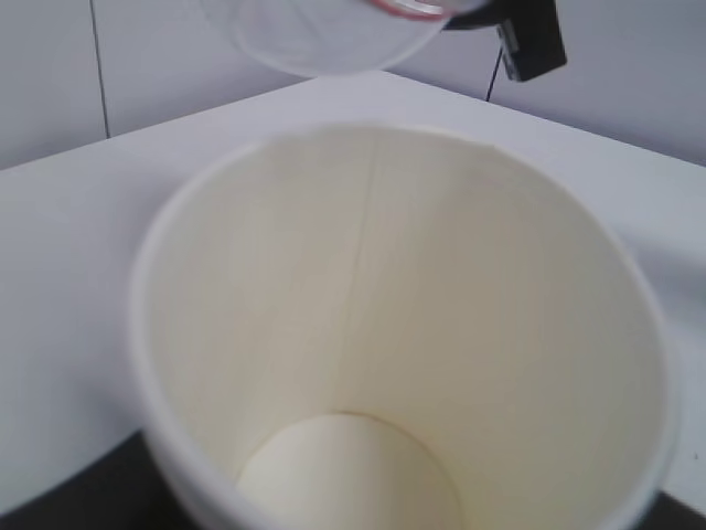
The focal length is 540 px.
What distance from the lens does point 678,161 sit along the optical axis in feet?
1.89

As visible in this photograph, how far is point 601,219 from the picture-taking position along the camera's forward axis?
0.42 meters

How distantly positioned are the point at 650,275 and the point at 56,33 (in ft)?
1.42

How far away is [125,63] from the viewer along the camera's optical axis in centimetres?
43.0

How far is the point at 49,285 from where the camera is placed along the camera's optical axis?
0.27m

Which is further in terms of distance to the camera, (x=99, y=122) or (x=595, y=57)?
(x=595, y=57)

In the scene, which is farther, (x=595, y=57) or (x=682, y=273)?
(x=595, y=57)

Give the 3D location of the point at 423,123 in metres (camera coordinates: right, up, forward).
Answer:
(0.074, 0.131, 0.577)

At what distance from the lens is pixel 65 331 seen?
0.806ft

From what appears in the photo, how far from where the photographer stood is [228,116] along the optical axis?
51.1 centimetres

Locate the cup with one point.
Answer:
[398, 332]

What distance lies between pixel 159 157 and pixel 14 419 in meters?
0.25

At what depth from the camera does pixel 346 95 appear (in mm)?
627

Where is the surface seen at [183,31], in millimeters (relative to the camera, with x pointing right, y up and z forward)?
(-146, 186, 472)

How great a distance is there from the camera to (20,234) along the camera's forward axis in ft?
1.00

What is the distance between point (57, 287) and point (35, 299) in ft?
0.04

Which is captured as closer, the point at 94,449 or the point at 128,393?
the point at 94,449
